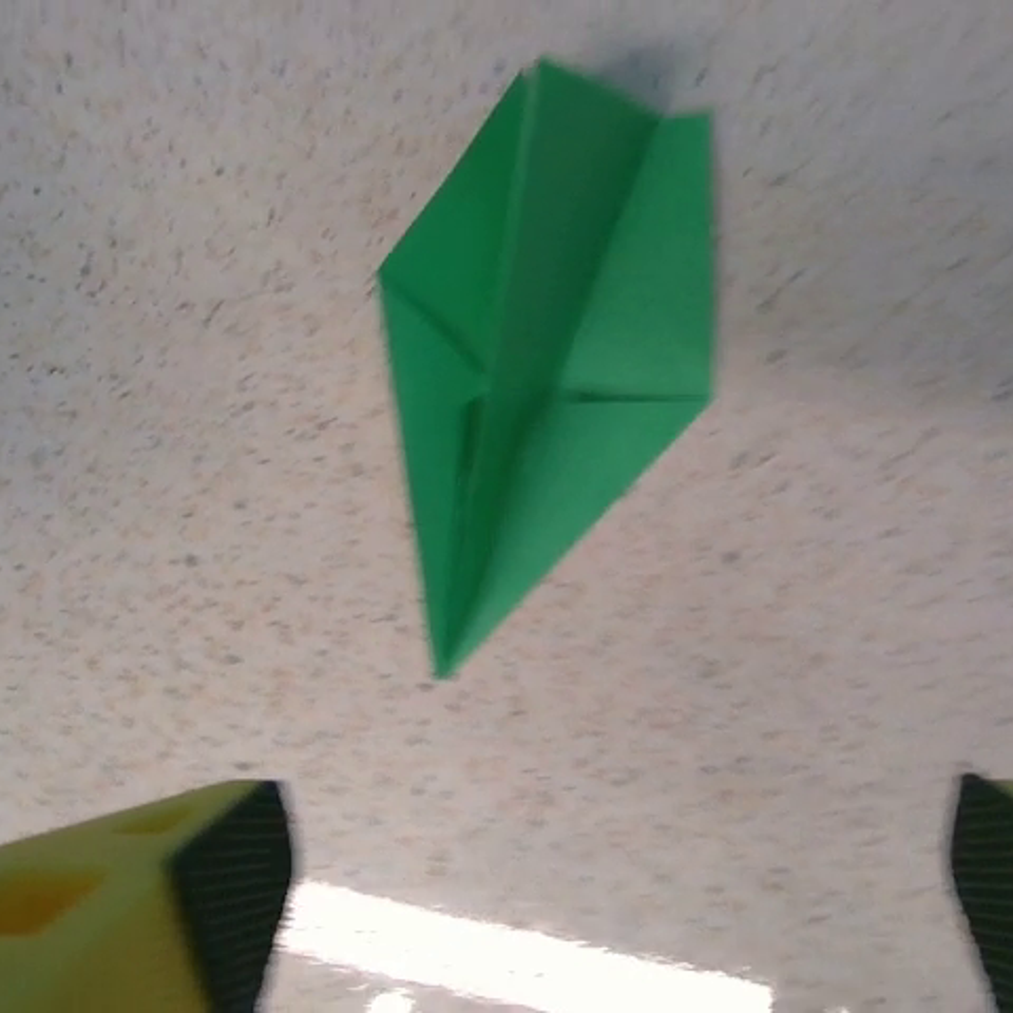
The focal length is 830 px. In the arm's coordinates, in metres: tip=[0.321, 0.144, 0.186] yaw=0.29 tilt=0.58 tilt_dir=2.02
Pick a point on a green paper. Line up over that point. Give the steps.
Green paper: at (549, 290)
Going straight down, the gripper lands at: (676, 681)
Error right in the image ~ -0.036 m
Error up in the image ~ 0.124 m
Image right, in the arm's axes = (cos(yaw), sin(yaw)) = (cos(0.29), sin(0.29)) = (0.958, 0.286)
Image up, in the arm's axes = (-sin(yaw), cos(yaw)) = (-0.286, 0.958)
Move = error right * image right + error up * image up = -0.036 * (0.958, 0.286) + 0.124 * (-0.286, 0.958) = (-0.070, 0.108) m
New position = tip + move = (0.321, 0.144) + (-0.070, 0.108) = (0.251, 0.252) m
Distance to move = sqrt((-0.070)**2 + 0.108**2) = 0.129 m
Lined up before the move (within 0.02 m)? 0.129 >= 0.02, so no
